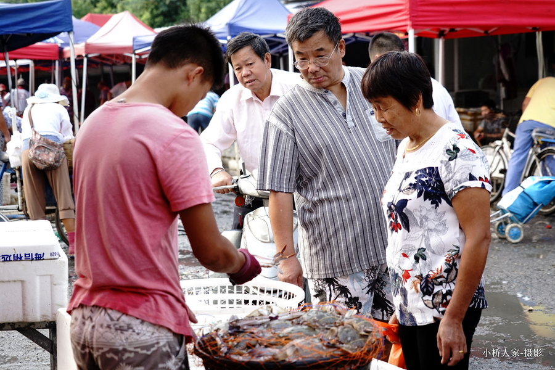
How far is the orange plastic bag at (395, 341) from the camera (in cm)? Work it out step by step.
Endpoints: (386, 322), (400, 367)
Physical size: about 19.5 cm
Size in the image = sqrt((400 - 386)^2 + (367 - 322)^2) = 47 px
Focal length: about 610 px
Distance = focal length * physical size / size in the image = 610 * 19.5 / 47 = 253.1 cm
